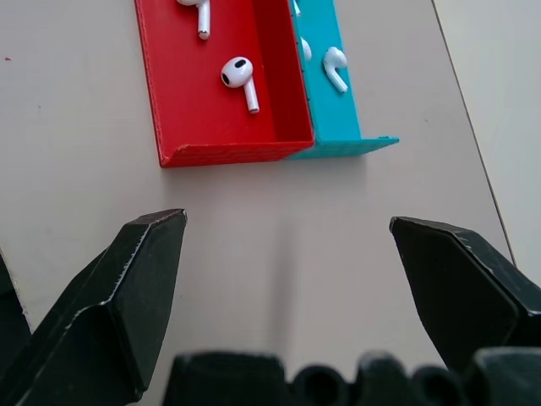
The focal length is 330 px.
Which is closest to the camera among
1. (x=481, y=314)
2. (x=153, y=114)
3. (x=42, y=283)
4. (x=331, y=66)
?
(x=481, y=314)

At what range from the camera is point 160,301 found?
78 millimetres

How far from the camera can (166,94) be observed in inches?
6.81

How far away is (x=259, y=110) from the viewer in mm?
197

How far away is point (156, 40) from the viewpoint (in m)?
0.175

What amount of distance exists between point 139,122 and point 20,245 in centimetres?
7.5

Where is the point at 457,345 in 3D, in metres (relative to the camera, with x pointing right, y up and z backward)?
(0.043, -0.032, -0.073)

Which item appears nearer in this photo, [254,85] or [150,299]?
[150,299]

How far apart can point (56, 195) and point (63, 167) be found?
13mm

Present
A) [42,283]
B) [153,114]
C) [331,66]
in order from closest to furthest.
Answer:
[42,283] → [153,114] → [331,66]

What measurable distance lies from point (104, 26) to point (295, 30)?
98 millimetres

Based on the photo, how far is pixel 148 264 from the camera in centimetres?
7.1

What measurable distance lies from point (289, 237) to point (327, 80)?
0.115 meters

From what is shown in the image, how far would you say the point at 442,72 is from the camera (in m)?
0.349

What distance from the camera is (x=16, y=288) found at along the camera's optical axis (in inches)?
4.92

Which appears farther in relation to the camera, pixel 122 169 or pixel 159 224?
pixel 122 169

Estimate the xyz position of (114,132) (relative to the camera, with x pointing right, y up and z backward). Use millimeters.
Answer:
(-72, 33, -158)

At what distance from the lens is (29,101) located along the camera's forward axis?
0.462 feet

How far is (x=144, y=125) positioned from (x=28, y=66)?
0.172ft

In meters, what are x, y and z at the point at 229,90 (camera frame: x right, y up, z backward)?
(-0.021, 0.065, -0.193)

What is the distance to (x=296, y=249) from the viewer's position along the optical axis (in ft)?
0.655

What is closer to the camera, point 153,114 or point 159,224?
point 159,224

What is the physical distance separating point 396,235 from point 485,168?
0.333 meters
